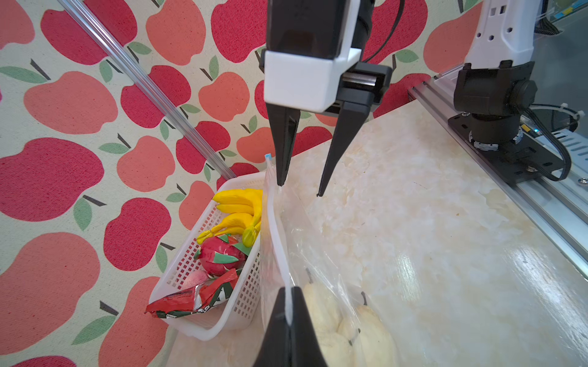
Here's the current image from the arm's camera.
proximity winner the spot at <408, 354> vs the spot at <87, 331>	The spot at <408, 354>.
depth of the spot at <527, 132>	35.7 cm.
camera depth of the spot at <164, 276>	48.9 cm.
the spot at <456, 219> range from camera	34.1 cm.
the spot at <318, 93> distance from viewpoint	9.6 cm.
the spot at <440, 340> z distance from camera	26.2 cm.
